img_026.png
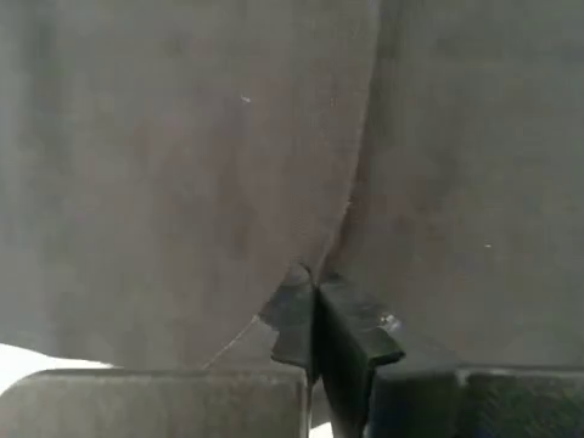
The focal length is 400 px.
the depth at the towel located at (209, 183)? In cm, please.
About 12.2 cm
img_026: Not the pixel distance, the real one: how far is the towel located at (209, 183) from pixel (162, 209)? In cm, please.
About 1.8 cm
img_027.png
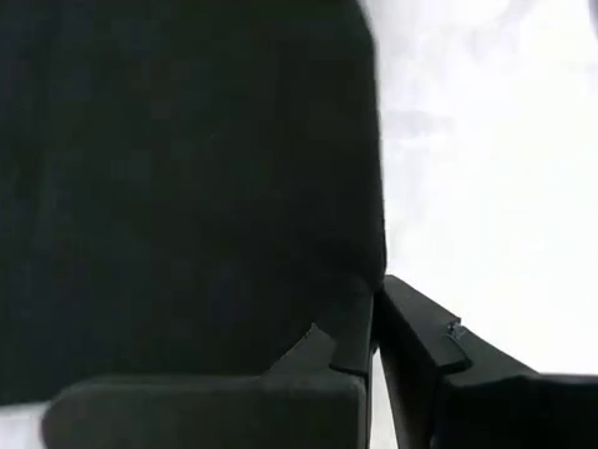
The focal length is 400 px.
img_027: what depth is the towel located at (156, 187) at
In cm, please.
About 13.7 cm
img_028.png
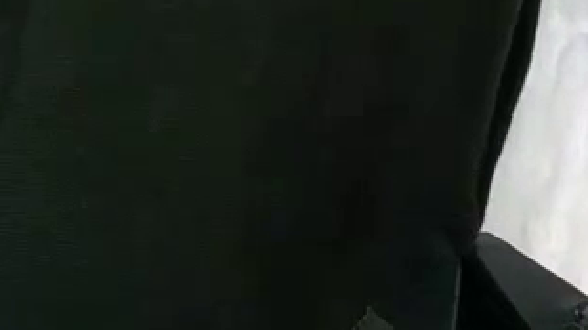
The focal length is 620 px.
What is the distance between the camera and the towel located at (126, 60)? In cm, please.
About 14.5 cm
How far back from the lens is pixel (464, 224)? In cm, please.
About 13.8 cm
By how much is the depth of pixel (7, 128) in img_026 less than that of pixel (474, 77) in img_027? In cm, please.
5.6 cm
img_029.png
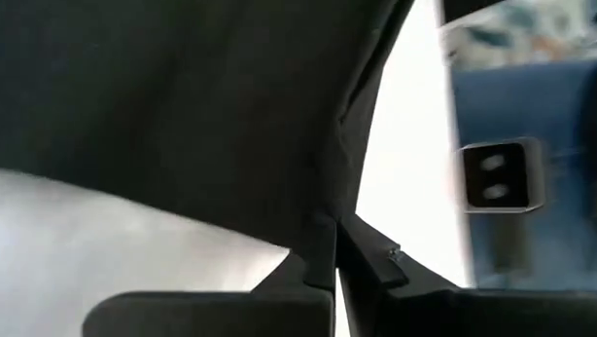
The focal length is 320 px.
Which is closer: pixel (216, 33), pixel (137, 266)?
Pixel (137, 266)
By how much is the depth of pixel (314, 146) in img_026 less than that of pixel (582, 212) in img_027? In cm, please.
5.1 cm
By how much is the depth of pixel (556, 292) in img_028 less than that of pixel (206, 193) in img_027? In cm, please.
6.4 cm
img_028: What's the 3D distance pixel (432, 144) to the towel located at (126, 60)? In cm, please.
About 7.1 cm
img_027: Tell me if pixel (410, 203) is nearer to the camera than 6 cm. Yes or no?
No
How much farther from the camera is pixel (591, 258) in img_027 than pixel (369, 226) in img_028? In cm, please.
2.4 cm
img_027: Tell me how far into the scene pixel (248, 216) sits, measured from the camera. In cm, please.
About 13.9 cm
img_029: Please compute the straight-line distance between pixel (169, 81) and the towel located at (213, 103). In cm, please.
About 1.5 cm
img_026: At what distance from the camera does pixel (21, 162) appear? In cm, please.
About 12.3 cm
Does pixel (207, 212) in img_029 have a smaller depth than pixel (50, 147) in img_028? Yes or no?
Yes
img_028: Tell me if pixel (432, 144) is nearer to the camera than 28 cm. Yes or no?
Yes
